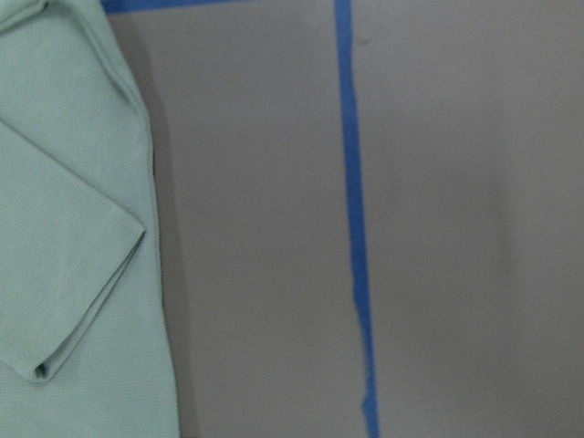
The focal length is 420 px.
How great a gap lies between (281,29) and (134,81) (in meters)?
0.095

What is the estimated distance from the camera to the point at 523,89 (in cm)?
24.6

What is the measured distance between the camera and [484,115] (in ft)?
0.813

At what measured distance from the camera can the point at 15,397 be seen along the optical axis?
261 mm

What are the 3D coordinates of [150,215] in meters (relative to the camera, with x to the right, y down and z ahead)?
(-0.088, -0.001, 0.259)

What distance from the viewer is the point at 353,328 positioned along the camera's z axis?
0.253 m

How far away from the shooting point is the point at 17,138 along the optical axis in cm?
26.4

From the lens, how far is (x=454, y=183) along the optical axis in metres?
0.249

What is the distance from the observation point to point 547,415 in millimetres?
245

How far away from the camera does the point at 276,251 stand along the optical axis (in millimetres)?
256

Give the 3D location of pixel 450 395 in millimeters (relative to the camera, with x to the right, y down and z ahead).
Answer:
(93, 105, 249)

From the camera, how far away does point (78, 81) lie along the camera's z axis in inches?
10.43

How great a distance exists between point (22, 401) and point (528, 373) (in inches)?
12.10

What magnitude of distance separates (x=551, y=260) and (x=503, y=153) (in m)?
0.068

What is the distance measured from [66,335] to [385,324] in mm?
195

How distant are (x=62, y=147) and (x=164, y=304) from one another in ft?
0.385

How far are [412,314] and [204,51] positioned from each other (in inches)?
7.99

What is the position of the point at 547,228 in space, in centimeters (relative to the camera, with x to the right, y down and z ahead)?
(14.8, 0.6, 24.5)
